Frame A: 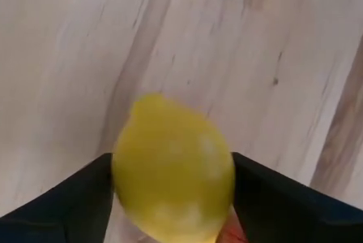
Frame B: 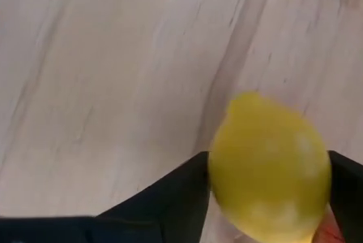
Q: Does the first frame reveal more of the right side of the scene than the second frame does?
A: Yes.
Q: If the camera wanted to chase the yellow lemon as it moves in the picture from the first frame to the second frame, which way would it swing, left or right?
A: Right.
